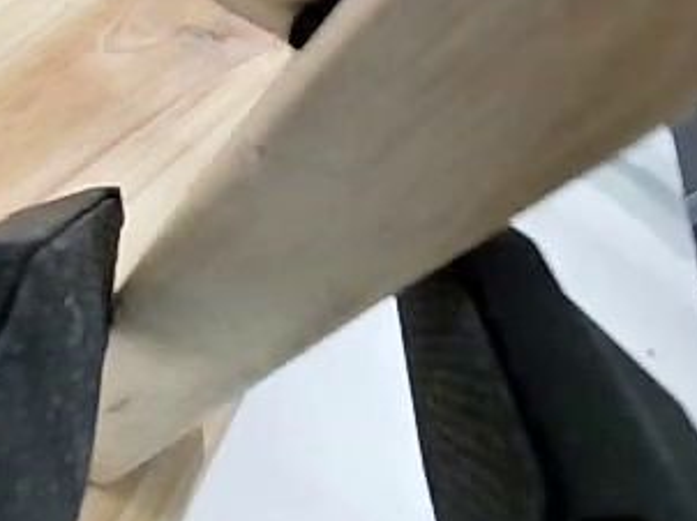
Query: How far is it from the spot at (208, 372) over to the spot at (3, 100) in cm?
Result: 14.1 cm.
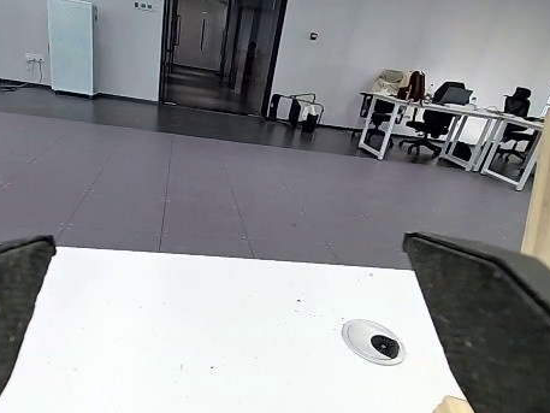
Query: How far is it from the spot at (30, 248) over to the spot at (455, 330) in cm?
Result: 9.6 cm.
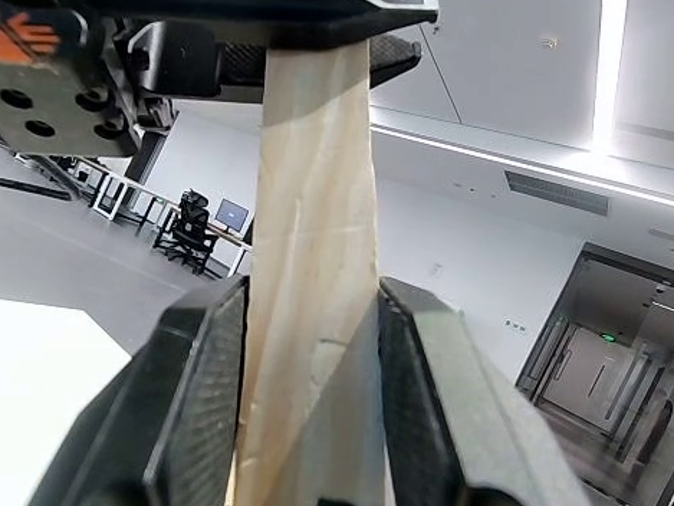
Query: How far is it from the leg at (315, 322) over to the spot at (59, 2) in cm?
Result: 8.9 cm.
